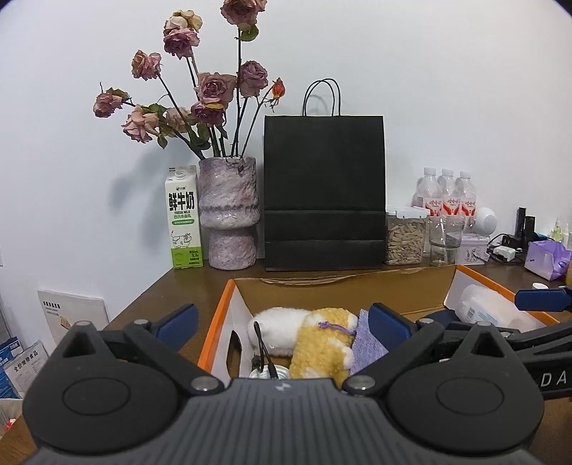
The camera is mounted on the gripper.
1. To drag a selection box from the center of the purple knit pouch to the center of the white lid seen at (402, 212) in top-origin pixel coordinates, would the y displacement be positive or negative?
negative
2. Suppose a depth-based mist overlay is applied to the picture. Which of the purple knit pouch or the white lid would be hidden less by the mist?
the purple knit pouch
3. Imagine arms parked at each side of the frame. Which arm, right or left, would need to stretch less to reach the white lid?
right
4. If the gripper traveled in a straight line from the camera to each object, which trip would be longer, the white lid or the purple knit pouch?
the white lid
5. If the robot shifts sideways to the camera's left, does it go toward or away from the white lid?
away from
